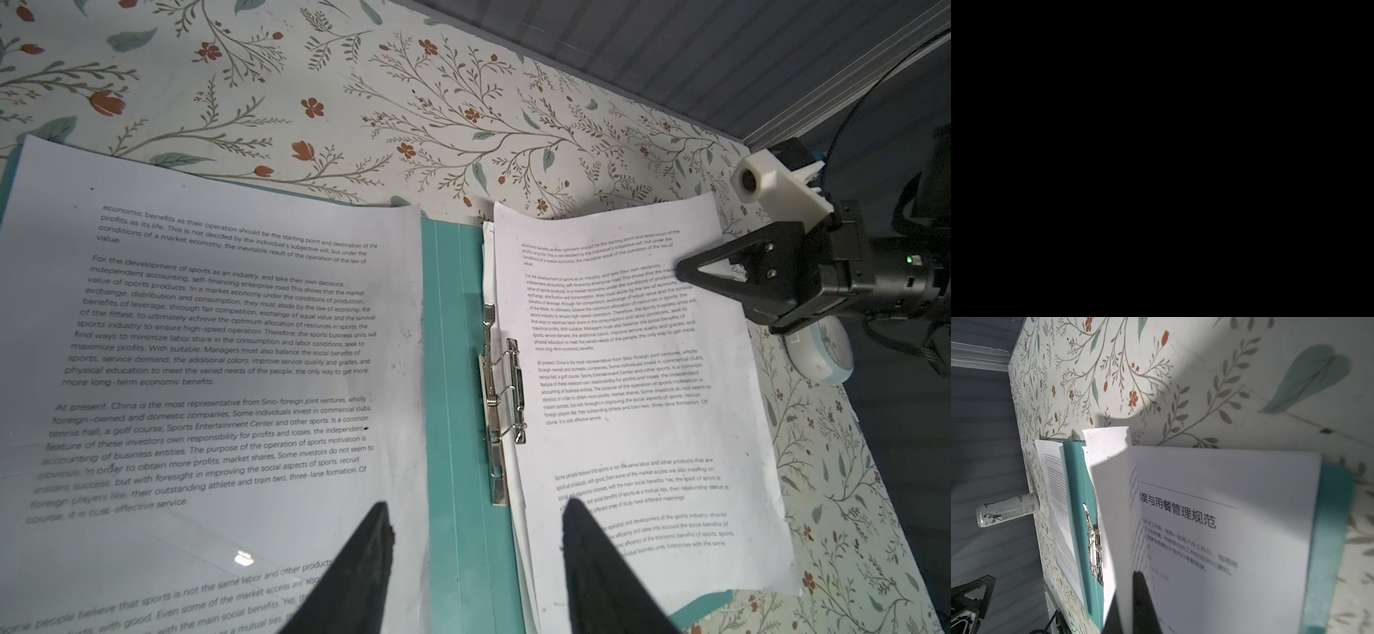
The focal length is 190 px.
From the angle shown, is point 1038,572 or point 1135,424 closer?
point 1135,424

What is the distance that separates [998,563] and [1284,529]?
0.85 meters

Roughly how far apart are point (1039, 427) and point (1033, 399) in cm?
6.3

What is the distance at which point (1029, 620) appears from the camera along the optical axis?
2.287ft

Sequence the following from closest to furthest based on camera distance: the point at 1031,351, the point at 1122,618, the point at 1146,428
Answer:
the point at 1122,618
the point at 1146,428
the point at 1031,351

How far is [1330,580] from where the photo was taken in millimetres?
99

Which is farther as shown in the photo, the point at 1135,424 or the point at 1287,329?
the point at 1135,424

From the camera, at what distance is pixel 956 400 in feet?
1.57

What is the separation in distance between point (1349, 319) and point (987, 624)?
100.8 centimetres

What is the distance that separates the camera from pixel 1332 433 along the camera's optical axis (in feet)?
0.30

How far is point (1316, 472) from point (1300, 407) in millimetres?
28

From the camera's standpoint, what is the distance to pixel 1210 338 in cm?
11.6

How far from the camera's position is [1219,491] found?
0.406ft

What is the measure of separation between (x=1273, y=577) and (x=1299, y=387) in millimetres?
89

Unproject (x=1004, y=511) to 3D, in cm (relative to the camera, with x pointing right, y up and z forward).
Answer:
(-42.0, -9.1, 45.7)

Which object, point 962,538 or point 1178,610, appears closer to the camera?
point 1178,610

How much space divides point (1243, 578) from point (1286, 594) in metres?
0.02

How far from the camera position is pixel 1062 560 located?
42.8 centimetres

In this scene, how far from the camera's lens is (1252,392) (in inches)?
4.22

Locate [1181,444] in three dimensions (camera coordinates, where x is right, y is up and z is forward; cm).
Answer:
(1.2, 2.1, 14.4)

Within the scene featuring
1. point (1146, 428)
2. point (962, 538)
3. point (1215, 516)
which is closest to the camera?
point (1215, 516)

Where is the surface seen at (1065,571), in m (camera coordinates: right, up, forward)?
(-0.225, -0.209, 0.423)

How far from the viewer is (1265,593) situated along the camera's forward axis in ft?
0.39
